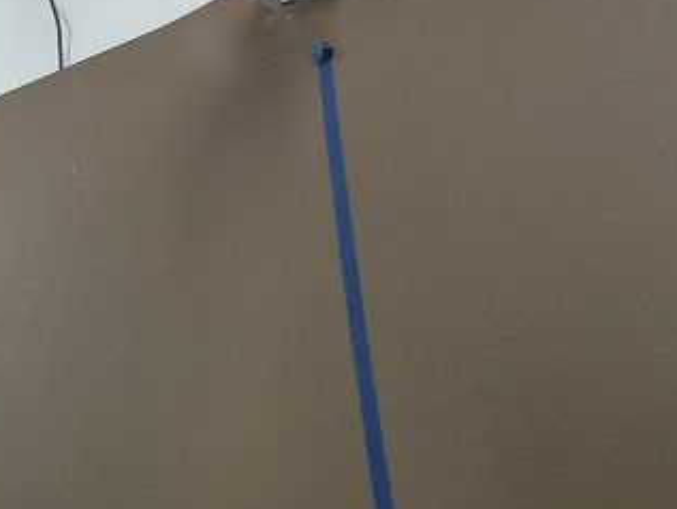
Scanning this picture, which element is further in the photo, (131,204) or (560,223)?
(131,204)

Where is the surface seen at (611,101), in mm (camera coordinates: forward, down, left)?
(546, -83, -148)

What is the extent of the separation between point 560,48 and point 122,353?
1.075ft

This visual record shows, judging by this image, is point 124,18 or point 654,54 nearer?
point 654,54

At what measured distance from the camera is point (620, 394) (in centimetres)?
49.6

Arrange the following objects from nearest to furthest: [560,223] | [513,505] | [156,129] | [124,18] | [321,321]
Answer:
[513,505]
[560,223]
[321,321]
[156,129]
[124,18]

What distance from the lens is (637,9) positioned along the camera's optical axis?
1.826 feet

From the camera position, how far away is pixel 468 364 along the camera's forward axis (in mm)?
533

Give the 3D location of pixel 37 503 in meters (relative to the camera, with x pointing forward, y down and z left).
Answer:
(0.624, 0.156, 0.189)

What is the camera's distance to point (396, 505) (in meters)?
0.53

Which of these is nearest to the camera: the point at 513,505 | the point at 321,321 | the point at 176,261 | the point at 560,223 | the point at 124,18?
the point at 513,505

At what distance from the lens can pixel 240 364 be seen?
23.33 inches

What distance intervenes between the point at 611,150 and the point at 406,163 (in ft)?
0.38

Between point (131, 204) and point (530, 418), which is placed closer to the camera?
point (530, 418)

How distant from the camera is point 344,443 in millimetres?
548

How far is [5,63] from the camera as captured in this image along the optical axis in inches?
37.60

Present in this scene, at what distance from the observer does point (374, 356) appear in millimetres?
557

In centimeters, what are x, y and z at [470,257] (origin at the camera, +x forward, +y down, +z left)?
(55.2, 0.1, -7.2)

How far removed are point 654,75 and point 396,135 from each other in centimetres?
14.8

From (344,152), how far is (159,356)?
17.2 centimetres

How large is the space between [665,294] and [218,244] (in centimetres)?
26.7

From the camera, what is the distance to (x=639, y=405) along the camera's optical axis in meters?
0.49

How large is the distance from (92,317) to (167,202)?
91 mm
